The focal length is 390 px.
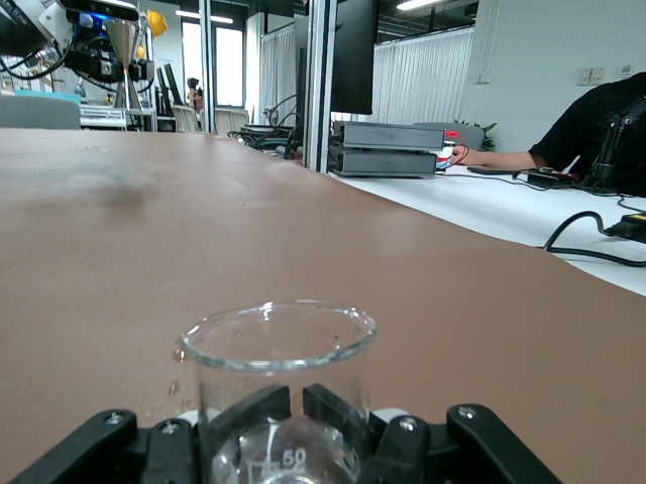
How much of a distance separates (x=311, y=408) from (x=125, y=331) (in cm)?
17.2

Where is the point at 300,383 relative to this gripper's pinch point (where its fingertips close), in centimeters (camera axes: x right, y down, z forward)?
(0.4, -2.3, -6.1)

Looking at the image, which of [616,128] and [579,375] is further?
[616,128]

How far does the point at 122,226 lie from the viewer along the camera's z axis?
0.418 m

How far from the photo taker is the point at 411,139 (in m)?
0.914

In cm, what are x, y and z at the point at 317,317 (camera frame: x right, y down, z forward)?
(-0.3, 2.9, 15.4)

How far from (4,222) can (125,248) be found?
0.163 m

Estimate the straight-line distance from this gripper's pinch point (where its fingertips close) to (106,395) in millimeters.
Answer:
93

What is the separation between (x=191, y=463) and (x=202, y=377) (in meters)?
0.025

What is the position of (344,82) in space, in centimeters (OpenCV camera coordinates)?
(6.0, -49.8, 120.0)

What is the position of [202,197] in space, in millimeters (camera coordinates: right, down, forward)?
(-179, -68, 570)

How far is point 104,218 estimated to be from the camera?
442mm

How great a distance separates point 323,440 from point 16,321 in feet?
0.741

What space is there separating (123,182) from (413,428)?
65.0 centimetres

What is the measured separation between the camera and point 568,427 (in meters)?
0.178

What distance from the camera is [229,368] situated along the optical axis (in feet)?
0.315

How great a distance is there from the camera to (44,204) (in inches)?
18.90

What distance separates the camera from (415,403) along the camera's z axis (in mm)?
188

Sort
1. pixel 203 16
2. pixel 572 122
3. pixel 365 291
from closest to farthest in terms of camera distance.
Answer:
pixel 365 291, pixel 572 122, pixel 203 16

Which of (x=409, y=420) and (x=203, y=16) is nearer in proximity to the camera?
(x=409, y=420)

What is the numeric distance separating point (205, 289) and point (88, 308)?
7.6cm

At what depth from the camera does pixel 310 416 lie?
4.07 inches

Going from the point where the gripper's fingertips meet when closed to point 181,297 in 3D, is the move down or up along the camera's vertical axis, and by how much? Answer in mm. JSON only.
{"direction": "up", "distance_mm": 21}

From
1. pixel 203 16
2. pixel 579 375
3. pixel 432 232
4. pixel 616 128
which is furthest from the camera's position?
pixel 203 16

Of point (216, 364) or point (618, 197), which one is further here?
point (618, 197)

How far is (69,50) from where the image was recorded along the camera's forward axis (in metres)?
0.561

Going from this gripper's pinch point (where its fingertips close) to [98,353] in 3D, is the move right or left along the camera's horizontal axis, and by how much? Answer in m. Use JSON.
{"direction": "left", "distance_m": 0.112}
